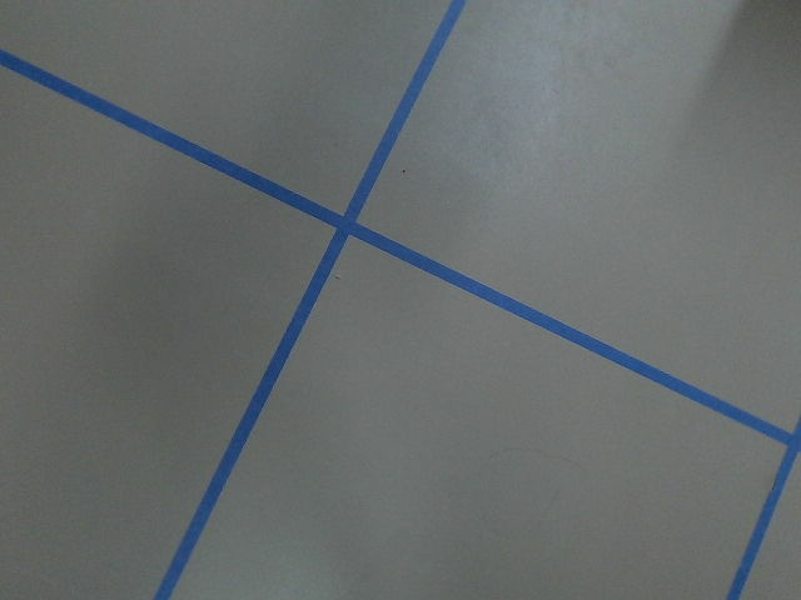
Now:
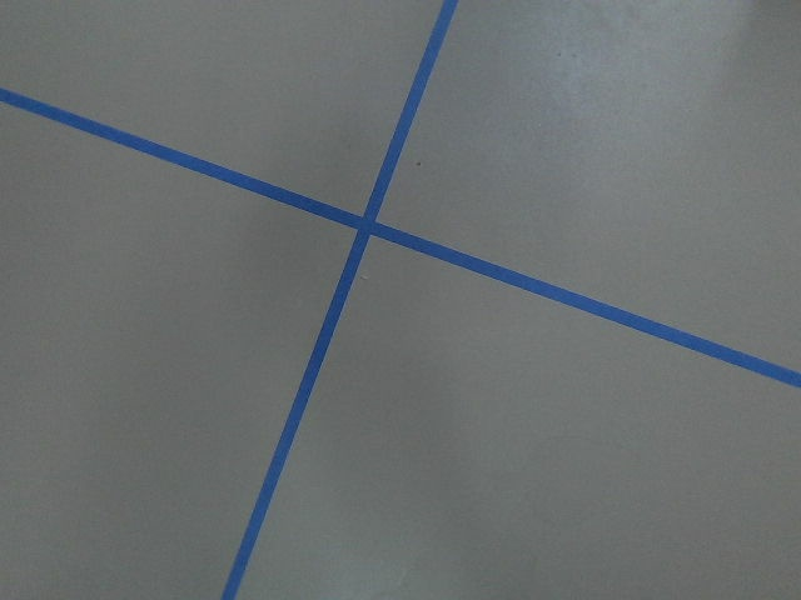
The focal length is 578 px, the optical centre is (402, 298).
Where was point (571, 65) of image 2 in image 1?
[553, 99]
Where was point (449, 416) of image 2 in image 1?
[411, 422]
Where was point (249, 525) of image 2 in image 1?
[191, 525]
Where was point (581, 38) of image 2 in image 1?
[564, 76]
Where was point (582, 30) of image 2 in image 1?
[566, 69]
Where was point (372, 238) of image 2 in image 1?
[350, 238]
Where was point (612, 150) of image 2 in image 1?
[583, 183]
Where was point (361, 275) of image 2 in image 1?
[336, 274]
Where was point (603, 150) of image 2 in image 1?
[575, 182]
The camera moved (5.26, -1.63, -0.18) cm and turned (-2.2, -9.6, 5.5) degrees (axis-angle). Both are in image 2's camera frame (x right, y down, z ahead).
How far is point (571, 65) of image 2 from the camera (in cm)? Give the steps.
In image 1: (553, 99)
Lens distortion: small
Without the rotation = (553, 99) rotated by (2.2, 9.6, -5.5) degrees = (642, 42)
Parallax in x = 642 - 571 = 71 px
Pixels from centre = 642 - 402 = 240 px
Depth = (focal length · move right - pixels from centre · move ahead) / parallax = (578 · 5.26 - 240 · (-0.18)) / 71 = (3040.28 - (-43.2)) / 71 = 3083.48 / 71 = 43.4 cm
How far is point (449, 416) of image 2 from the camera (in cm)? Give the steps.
In image 1: (411, 422)
Lens distortion: small
Without the rotation = (411, 422) rotated by (2.2, 9.6, -5.5) degrees = (519, 395)
Parallax in x = 519 - 449 = 70 px
Pixels from centre = 519 - 402 = 117 px
Depth = (focal length · move right - pixels from centre · move ahead) / parallax = (578 · 5.26 - 117 · (-0.18)) / 70 = (3040.28 - (-21.06)) / 70 = 3061.34 / 70 = 43.7 cm
